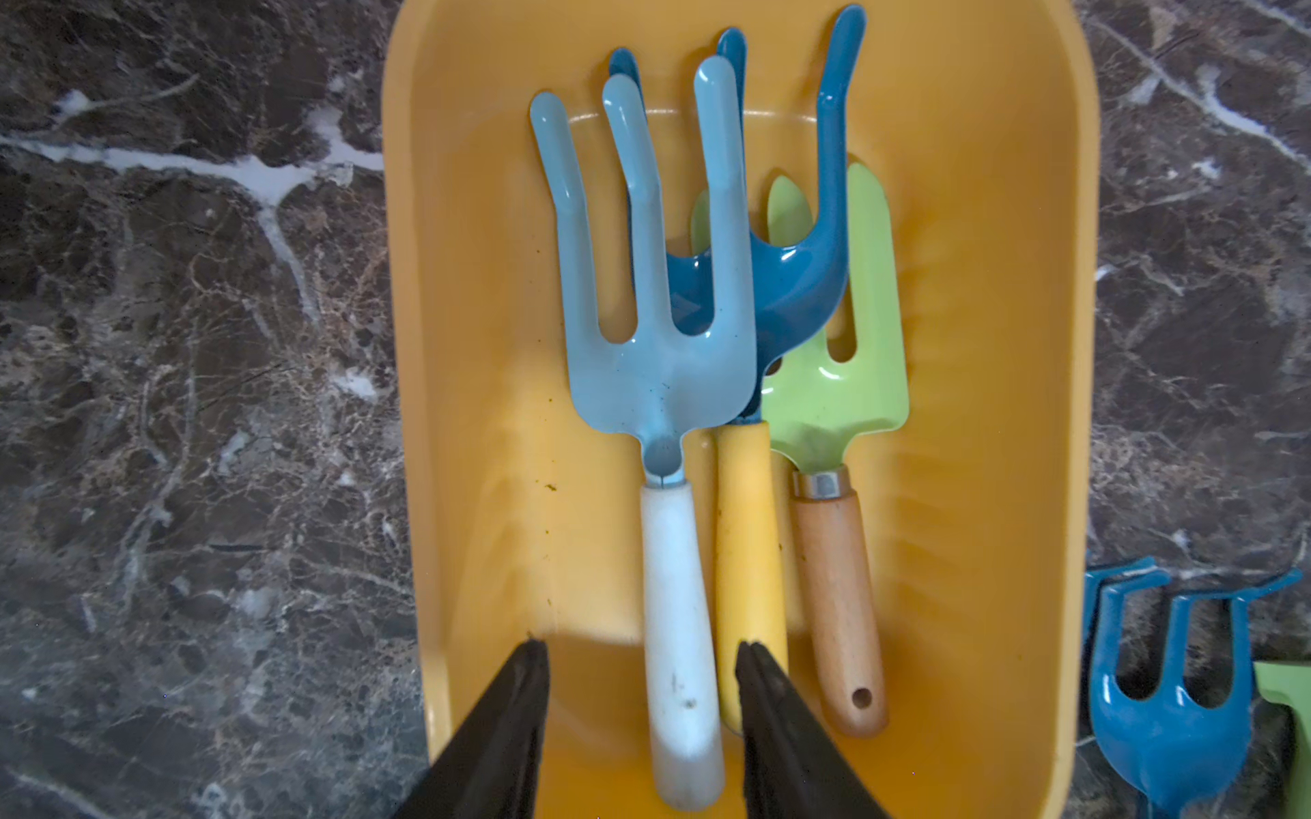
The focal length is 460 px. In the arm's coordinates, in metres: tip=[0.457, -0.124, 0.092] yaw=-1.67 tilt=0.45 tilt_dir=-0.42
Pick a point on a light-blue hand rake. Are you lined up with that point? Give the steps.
Light-blue hand rake: at (659, 368)
Spot straight below the gripper: (613, 544)
Error right in the image ~ 0.013 m
Error up in the image ~ 0.060 m
Image right, in the arm's axes = (cos(yaw), sin(yaw)) = (cos(-1.67), sin(-1.67)) = (-0.099, -0.995)
Image up, in the arm's axes = (-sin(yaw), cos(yaw)) = (0.995, -0.099)
Move = error right * image right + error up * image up = 0.013 * (-0.099, -0.995) + 0.060 * (0.995, -0.099) = (0.058, -0.019) m
Goal = tip + move = (0.457, -0.124) + (0.058, -0.019) = (0.515, -0.143) m
Distance to move = sqrt(0.058**2 + (-0.019)**2) = 0.061 m
Lined up (within 0.02 m)? 0.061 >= 0.02, so no
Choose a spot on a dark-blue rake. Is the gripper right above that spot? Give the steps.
Dark-blue rake: at (780, 282)
Spot straight below the gripper: (613, 544)
Error right in the image ~ 0.052 m
Error up in the image ~ 0.085 m
Image right, in the arm's axes = (cos(yaw), sin(yaw)) = (cos(-1.67), sin(-1.67)) = (-0.099, -0.995)
Image up, in the arm's axes = (-sin(yaw), cos(yaw)) = (0.995, -0.099)
Move = error right * image right + error up * image up = 0.052 * (-0.099, -0.995) + 0.085 * (0.995, -0.099) = (0.079, -0.060) m
Goal = tip + move = (0.457, -0.124) + (0.079, -0.060) = (0.536, -0.184) m
Distance to move = sqrt(0.079**2 + (-0.060)**2) = 0.099 m
Lined up (within 0.02 m)? 0.099 >= 0.02, so no
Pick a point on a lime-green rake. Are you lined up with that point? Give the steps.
Lime-green rake: at (837, 396)
Spot straight below the gripper: (613, 544)
Error right in the image ~ 0.078 m
Error up in the image ~ 0.050 m
Image right, in the arm's axes = (cos(yaw), sin(yaw)) = (cos(-1.67), sin(-1.67)) = (-0.099, -0.995)
Image up, in the arm's axes = (-sin(yaw), cos(yaw)) = (0.995, -0.099)
Move = error right * image right + error up * image up = 0.078 * (-0.099, -0.995) + 0.050 * (0.995, -0.099) = (0.042, -0.083) m
Goal = tip + move = (0.457, -0.124) + (0.042, -0.083) = (0.499, -0.207) m
Distance to move = sqrt(0.042**2 + (-0.083)**2) = 0.093 m
Lined up (within 0.02 m)? 0.093 >= 0.02, so no
